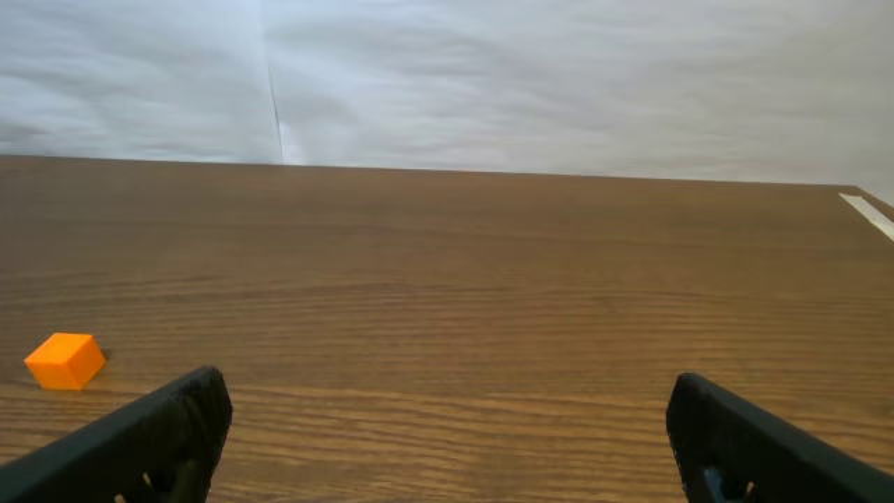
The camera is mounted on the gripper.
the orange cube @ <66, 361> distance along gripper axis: 14.8 centimetres
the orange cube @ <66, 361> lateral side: left
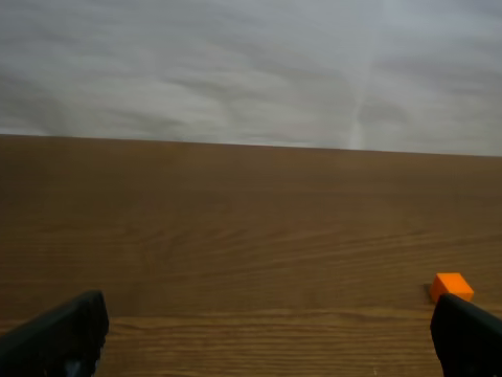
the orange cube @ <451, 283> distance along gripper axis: 19.6 centimetres
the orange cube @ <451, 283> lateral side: right
